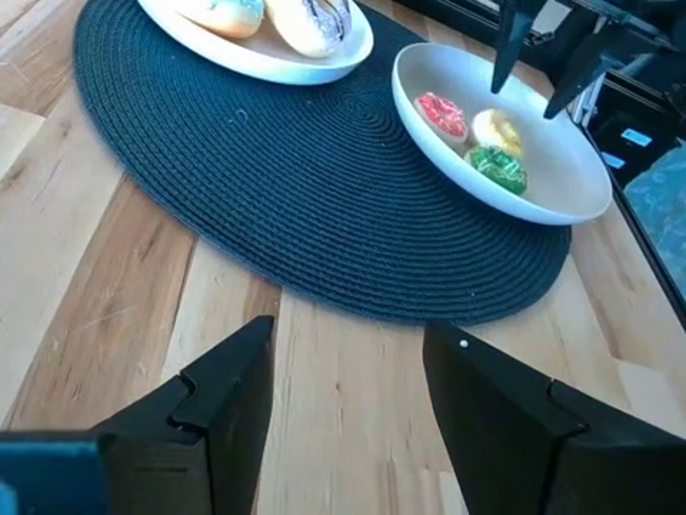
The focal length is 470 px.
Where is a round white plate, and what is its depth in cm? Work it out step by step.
Pixel: (566, 198)
Endpoints: (395, 66), (602, 211)
Size in pixels = √((602 − 395)² + (211 − 66)²) = 253 px
Physical size ≈ 19.1 cm
Depth = focal length × physical size ÷ size in pixels = 470 × 19.1 ÷ 253 = 35.5 cm
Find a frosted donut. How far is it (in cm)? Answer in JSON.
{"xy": [309, 37], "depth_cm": 32.8}
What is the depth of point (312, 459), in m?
0.182
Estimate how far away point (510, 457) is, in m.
0.071
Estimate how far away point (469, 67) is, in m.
0.421
